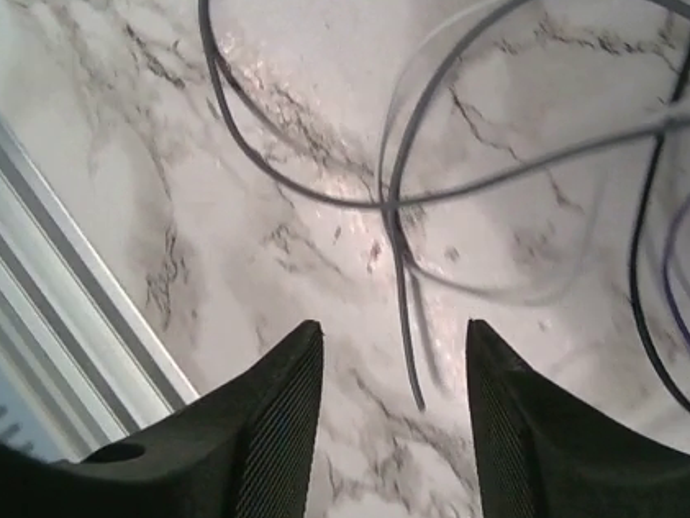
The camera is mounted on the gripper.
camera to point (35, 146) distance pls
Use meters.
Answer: 0.263 metres
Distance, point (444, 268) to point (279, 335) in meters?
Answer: 0.070 metres
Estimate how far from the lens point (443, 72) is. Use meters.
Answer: 0.196 metres
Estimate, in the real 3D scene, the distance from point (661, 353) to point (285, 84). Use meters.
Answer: 0.149 metres
